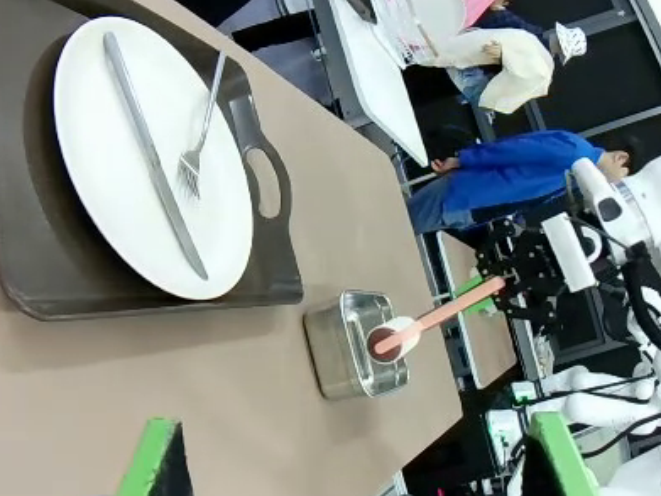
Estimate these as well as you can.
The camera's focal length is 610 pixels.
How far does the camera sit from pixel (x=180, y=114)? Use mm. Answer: 555 millimetres
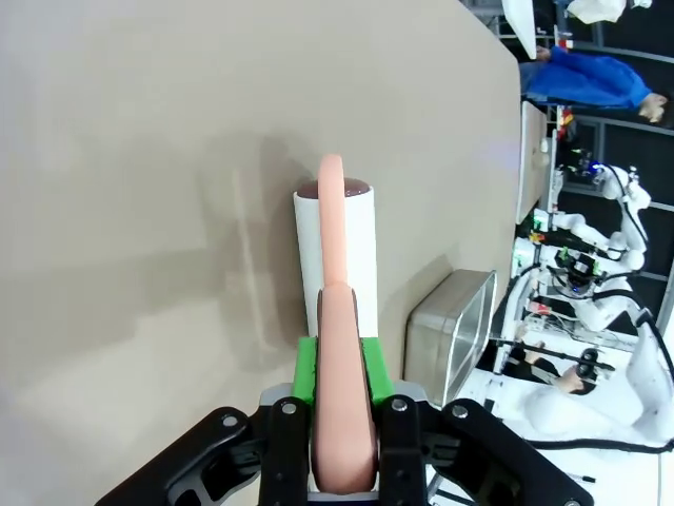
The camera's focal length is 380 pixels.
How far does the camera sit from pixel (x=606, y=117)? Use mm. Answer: 3450 millimetres
